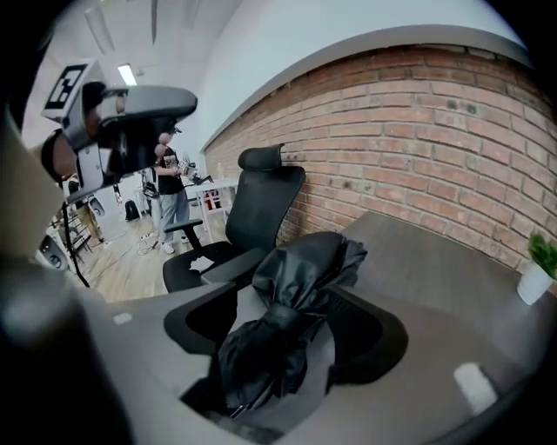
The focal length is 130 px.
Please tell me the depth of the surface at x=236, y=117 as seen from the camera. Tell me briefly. The surface at x=236, y=117 sits about 1066 mm away.
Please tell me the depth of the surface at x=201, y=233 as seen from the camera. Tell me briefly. The surface at x=201, y=233 sits about 1754 mm away.
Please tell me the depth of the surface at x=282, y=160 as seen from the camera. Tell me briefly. The surface at x=282, y=160 sits about 813 mm away.
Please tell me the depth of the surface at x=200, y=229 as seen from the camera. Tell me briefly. The surface at x=200, y=229 sits about 1847 mm away.
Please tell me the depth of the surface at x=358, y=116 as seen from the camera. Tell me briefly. The surface at x=358, y=116 sits about 392 mm away.
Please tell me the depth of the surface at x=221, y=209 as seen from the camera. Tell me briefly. The surface at x=221, y=209 sits about 1196 mm away.
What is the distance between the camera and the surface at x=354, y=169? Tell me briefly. I'd estimate 483 mm.
